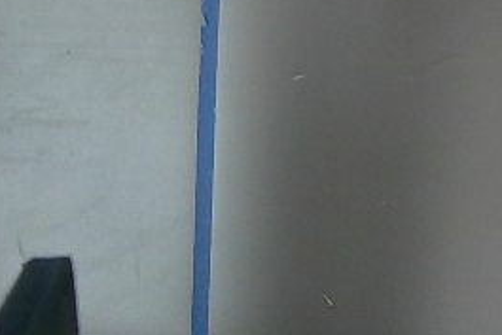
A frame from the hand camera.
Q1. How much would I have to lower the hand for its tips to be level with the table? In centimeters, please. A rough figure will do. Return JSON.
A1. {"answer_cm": 33}

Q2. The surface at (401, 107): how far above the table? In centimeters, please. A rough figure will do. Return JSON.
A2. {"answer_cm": 0}

